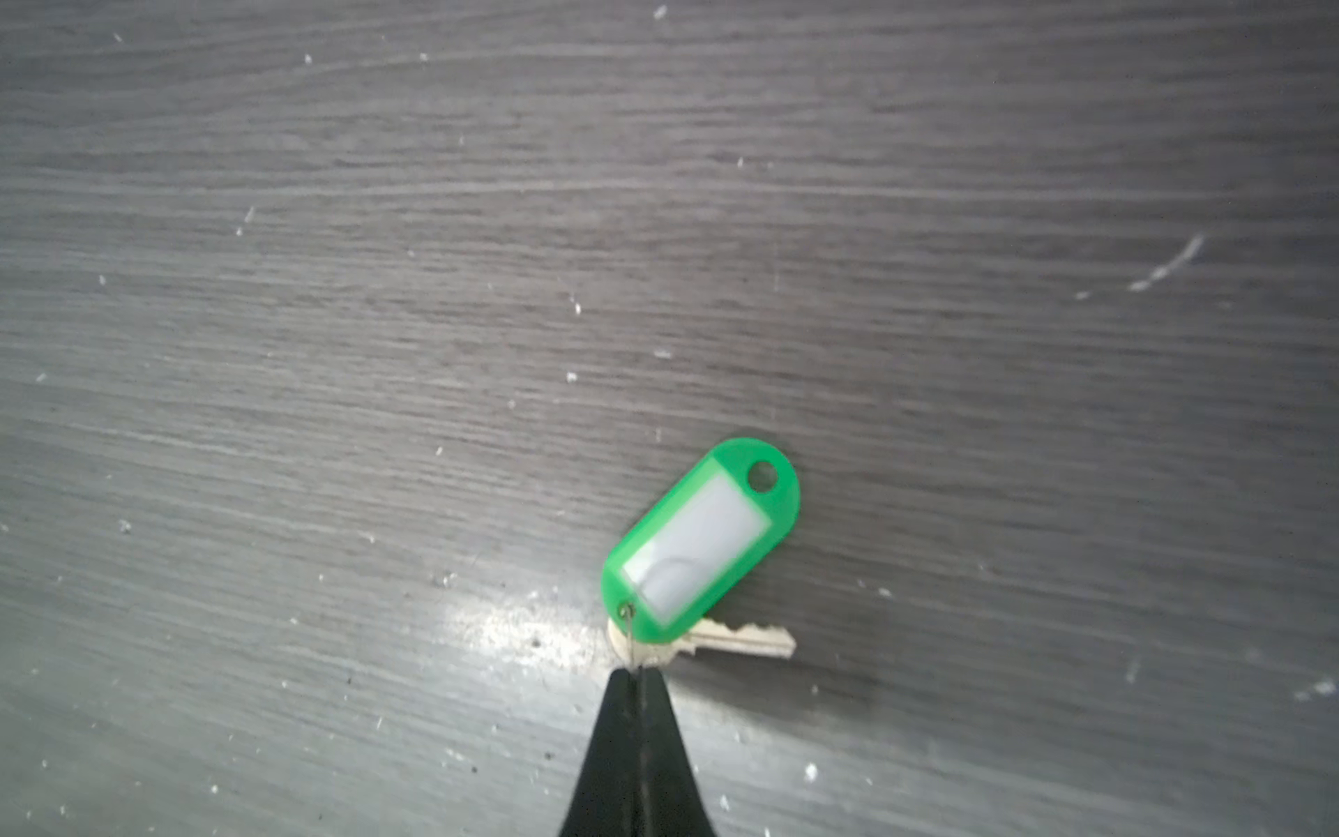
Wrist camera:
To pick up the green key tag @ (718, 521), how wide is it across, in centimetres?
Approximately 2.2cm.
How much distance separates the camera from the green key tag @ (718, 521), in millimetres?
Approximately 95mm.
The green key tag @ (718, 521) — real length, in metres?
Approximately 0.049m.
